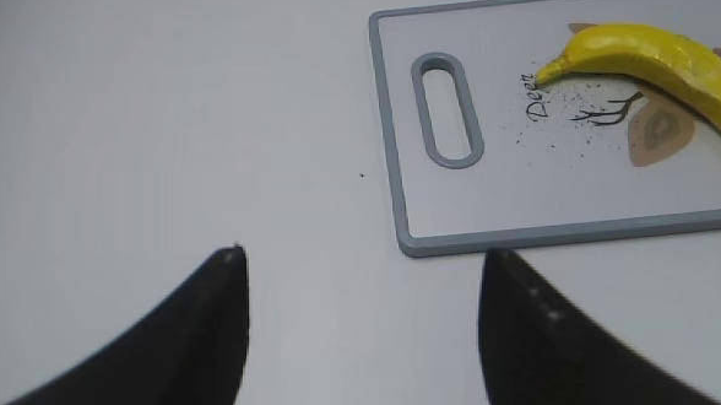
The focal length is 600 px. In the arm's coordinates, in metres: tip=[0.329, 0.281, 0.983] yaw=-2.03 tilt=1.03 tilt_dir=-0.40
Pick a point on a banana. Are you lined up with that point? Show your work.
Banana: pixel (656, 60)
Where the gripper would land if it went straight down: below the picture
Offset right in the picture: about 0.178 m
Offset up in the picture: about 0.232 m
Picture right, in the arm's axes = (cos(yaw), sin(yaw)) = (cos(-2.03), sin(-2.03)) = (-0.443, -0.896)
Picture up, in the arm's axes = (-sin(yaw), cos(yaw)) = (0.896, -0.443)
Move = offset right * picture right + offset up * picture up = 0.178 * (-0.443, -0.896) + 0.232 * (0.896, -0.443) = (0.129, -0.262) m
Goal = tip + move = (0.329, 0.281) + (0.129, -0.262) = (0.458, 0.019) m
Distance to move = sqrt(0.129^2 + (-0.262)^2) = 0.292 m
Lined up (within 0.02 m)? 0.292 >= 0.02, so no
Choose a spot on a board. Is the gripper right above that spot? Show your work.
Board: pixel (389, 154)
Where the gripper would land if it went straight down: below the picture
Offset right in the picture: about 0.002 m
Offset up in the picture: about 0.184 m
Picture right, in the arm's axes = (cos(yaw), sin(yaw)) = (cos(-2.03), sin(-2.03)) = (-0.443, -0.896)
Picture up, in the arm's axes = (-sin(yaw), cos(yaw)) = (0.896, -0.443)
Move = offset right * picture right + offset up * picture up = 0.002 * (-0.443, -0.896) + 0.184 * (0.896, -0.443) = (0.164, -0.083) m
Goal = tip + move = (0.329, 0.281) + (0.164, -0.083) = (0.493, 0.198) m
Distance to move = sqrt(0.164^2 + (-0.083)^2) = 0.184 m
Lined up (within 0.02 m)? 0.184 >= 0.02, so no
